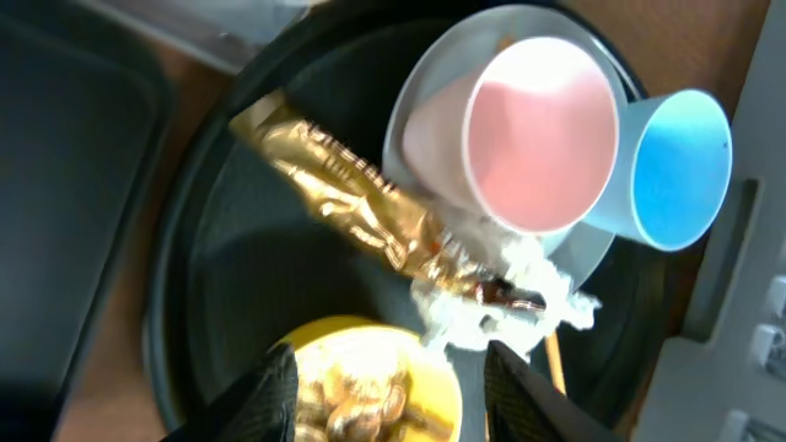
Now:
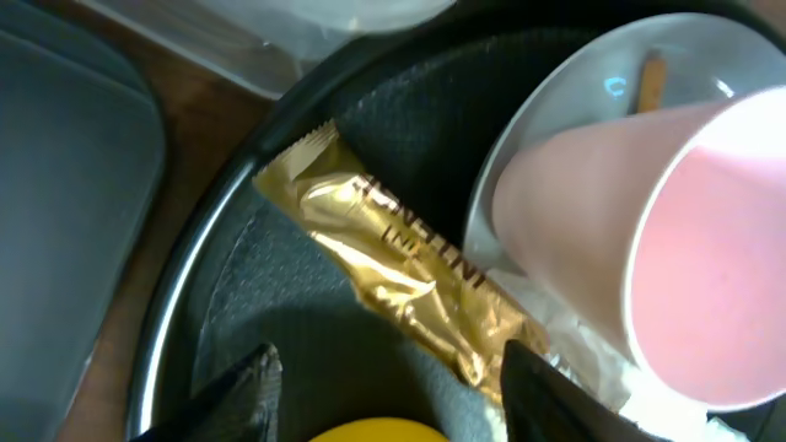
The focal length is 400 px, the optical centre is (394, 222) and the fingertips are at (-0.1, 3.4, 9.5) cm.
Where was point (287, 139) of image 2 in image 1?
[249, 100]
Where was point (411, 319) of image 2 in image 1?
[351, 227]
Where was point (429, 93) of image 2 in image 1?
[348, 68]
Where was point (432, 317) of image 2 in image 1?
[366, 223]
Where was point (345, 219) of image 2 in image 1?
[296, 153]
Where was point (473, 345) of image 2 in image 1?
[396, 239]
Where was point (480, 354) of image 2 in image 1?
[401, 245]
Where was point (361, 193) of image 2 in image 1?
[306, 133]
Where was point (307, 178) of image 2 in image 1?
[267, 125]
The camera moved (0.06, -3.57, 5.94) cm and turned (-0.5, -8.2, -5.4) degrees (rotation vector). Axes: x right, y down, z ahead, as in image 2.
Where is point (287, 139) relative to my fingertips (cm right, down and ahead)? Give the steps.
Match in image 1: (249, 100)
Lens distortion: small
Without the rotation = (249, 100) rotated by (0.5, 8.2, 5.4) degrees = (322, 91)
Parallax in y = 91 − 139 = -48 px
Pixels from centre = 91 − 222 = -131 px
Depth = (focal length × move down − pixels from centre × move ahead) ÷ parallax = (400 × (-3.57) − (-131) × 5.94) ÷ (-48) = (-1428 − (-778.14)) ÷ (-48) = -649.86 ÷ (-48) = 13.5 cm
Right of the camera = (x − centre x) × depth ÷ focal length = (287 − 394) × 13.5 ÷ 400 = -3.6 cm
Down from the camera = (y − centre y) × depth ÷ focal length = (139 − 222) × 13.5 ÷ 400 = -2.8 cm
Offset = (right, down, depth) − fingertips = (-3.6, -2.8, 13.5) − (-0.1, 3.4, 9.5) = (-3.5, -6.2, 4.0) cm
Between the fingers? no
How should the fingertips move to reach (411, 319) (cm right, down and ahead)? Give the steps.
Match in image 1: (351, 227)
Lens distortion: small
Without the rotation = (351, 227) rotated by (0.5, 8.2, 5.4) degrees = (408, 222)
Parallax in y = 222 − 319 = -97 px
Pixels from centre = 222 − 222 = 0 px
Depth = (focal length × move down − pixels from centre × move ahead) ÷ parallax = (400 × (-3.57) − 0 × 5.94) ÷ (-97) = (-1428 − 0) ÷ (-97) = -1428 ÷ (-97) = 14.7 cm
Right of the camera = (x − centre x) × depth ÷ focal length = (411 − 394) × 14.7 ÷ 400 = 0.6 cm
Down from the camera = (y − centre y) × depth ÷ focal length = (319 − 222) × 14.7 ÷ 400 = 3.6 cm
Offset = (right, down, depth) − fingertips = (0.6, 3.6, 14.7) − (-0.1, 3.4, 9.5) = (0.7, 0.2, 5.2) cm
Between the fingers? no
